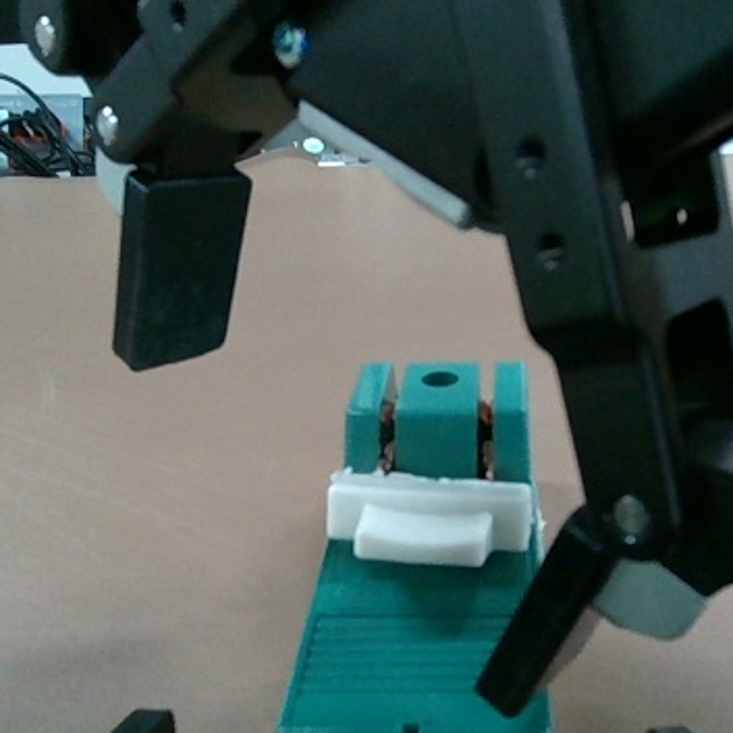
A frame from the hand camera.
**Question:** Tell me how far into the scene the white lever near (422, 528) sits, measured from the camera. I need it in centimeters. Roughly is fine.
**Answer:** Approximately 14 centimeters

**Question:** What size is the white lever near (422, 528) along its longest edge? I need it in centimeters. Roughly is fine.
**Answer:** Approximately 4 centimeters

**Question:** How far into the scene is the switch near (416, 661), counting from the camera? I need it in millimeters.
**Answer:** Approximately 132 millimeters

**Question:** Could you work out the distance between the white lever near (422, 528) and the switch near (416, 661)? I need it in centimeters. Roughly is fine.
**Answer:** Approximately 2 centimeters

